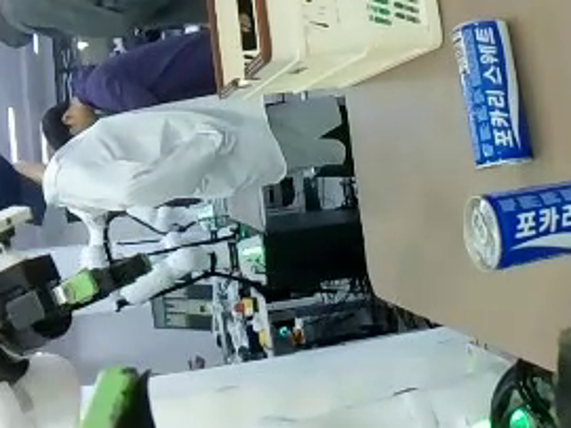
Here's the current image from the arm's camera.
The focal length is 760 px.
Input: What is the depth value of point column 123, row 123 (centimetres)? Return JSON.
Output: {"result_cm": 193.7}
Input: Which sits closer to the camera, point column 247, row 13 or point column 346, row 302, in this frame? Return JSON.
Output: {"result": "point column 247, row 13"}
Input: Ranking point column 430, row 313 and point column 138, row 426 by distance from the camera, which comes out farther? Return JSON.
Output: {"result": "point column 430, row 313"}
